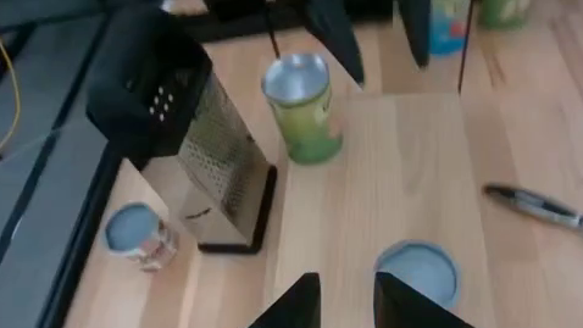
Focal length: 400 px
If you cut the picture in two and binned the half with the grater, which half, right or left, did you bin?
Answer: Left
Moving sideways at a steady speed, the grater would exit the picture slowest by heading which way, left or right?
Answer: Right
